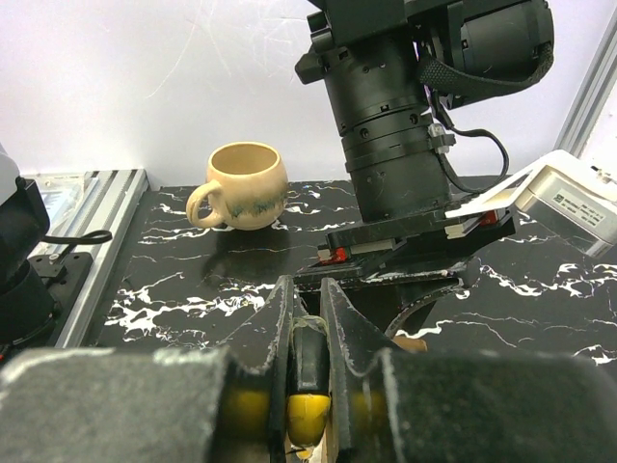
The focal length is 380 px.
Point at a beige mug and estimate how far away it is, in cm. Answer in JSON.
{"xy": [241, 184], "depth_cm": 42.2}
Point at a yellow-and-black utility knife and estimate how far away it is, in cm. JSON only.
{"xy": [308, 352], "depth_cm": 10.1}
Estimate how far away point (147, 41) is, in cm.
49.6
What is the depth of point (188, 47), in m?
0.506
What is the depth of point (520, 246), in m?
0.470
